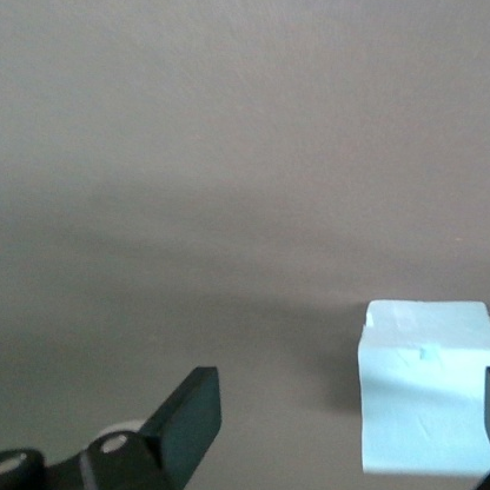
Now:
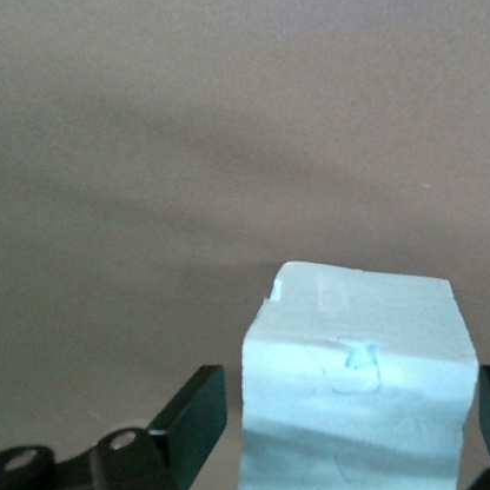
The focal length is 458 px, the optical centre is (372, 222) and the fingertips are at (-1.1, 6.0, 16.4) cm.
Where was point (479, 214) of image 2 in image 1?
out of view
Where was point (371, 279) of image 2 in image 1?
[430, 307]
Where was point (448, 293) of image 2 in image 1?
[483, 310]
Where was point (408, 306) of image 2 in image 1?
[455, 321]
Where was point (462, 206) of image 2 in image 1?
[487, 250]
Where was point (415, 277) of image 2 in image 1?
[459, 302]
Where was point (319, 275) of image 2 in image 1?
[395, 307]
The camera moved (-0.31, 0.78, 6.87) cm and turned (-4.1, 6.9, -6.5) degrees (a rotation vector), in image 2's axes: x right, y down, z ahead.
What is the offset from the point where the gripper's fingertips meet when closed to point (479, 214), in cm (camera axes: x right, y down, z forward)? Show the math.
In image 1: out of view, so can't triangulate
Depth ≈ 16.1 cm
Right of the camera = (x − centre x) × depth / focal length = (479 − 372) × 16.1 / 458 = 3.8 cm
Down from the camera = (y − centre y) × depth / focal length = (214 − 222) × 16.1 / 458 = -0.3 cm
Offset = (right, down, depth) − fingertips = (3.8, -0.3, 16.1) − (-1.1, 6.0, 16.4) = (4.9, -6.3, -0.3) cm
Between the fingers? no
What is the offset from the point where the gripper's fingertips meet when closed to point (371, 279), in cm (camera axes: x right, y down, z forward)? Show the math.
In image 1: (430, 307)
Lens distortion: small
Corrected for the turn = (430, 307) rotated by (4.1, -6.9, 6.5) degrees = (366, 276)
Disparity in x = 366 − 371 = -5 px, too small to triangulate
Depth ≈ 16.0 cm
Right of the camera = (x − centre x) × depth / focal length = (371 − 372) × 16.0 / 458 = 0.0 cm
Down from the camera = (y − centre y) × depth / focal length = (279 − 222) × 16.0 / 458 = 2.0 cm
Offset = (right, down, depth) − fingertips = (0.0, 2.0, 16.0) − (-1.1, 6.0, 16.4) = (1.1, -4.0, -0.4) cm
Between the fingers? no
